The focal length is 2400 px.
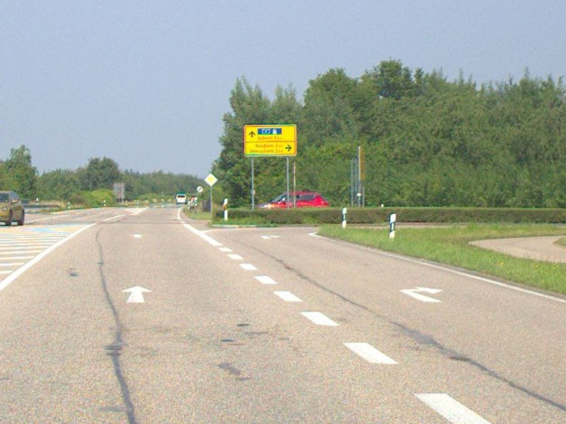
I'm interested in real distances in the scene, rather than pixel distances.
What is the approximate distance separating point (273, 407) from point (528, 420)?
1874 mm

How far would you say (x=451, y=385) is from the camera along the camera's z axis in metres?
18.4

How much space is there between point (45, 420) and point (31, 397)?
5.55ft

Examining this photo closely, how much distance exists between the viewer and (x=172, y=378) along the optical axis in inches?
747

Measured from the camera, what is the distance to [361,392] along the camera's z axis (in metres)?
17.7

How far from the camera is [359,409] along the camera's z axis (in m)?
16.3

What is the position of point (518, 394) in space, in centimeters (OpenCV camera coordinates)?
(172, 133, 1769)

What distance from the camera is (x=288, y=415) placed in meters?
15.9

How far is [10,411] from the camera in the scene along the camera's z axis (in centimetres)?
1600

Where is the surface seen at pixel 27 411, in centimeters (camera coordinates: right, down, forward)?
(-171, 133, 1606)

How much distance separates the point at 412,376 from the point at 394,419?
12.3ft

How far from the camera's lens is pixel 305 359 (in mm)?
21303

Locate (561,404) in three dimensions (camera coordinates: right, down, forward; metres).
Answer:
(1.96, 1.35, 17.05)

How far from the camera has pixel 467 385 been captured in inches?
723

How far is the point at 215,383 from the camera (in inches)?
733

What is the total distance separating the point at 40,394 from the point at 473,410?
3219mm
